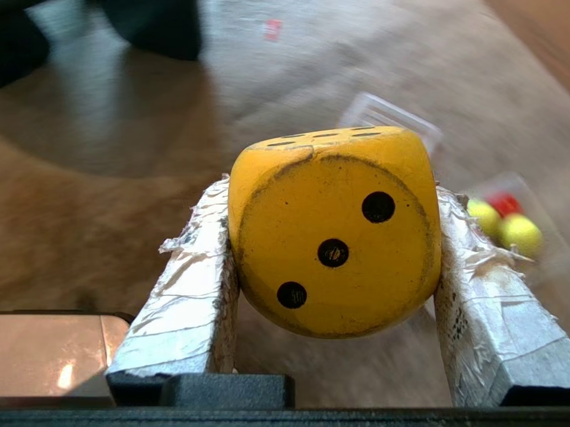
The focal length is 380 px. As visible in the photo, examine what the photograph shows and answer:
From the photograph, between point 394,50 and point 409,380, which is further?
point 394,50

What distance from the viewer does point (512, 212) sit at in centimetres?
71.6

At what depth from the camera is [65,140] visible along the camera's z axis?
89.1 centimetres

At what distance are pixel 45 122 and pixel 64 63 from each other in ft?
0.554

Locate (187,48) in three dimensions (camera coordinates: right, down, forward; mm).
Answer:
(-230, -390, 912)

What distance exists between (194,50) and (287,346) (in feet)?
2.315

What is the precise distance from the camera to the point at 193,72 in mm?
945

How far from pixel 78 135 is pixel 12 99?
0.655 ft

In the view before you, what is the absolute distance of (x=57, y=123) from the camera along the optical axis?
2.980ft

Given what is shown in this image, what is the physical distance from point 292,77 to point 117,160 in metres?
0.455

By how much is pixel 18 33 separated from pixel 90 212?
418 millimetres

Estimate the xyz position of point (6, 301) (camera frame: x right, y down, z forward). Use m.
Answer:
(-0.546, 0.173, 0.764)

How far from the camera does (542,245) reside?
0.704m

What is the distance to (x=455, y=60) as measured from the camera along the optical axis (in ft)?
2.922

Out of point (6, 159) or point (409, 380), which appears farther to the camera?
point (6, 159)

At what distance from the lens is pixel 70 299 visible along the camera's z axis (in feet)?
2.490

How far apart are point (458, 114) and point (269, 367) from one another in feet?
2.178

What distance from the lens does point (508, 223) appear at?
2.285 ft

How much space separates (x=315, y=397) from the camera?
674mm

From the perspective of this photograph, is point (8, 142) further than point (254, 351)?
Yes

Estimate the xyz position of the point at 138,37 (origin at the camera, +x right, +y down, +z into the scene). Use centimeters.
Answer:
(-34.3, -41.1, 90.6)
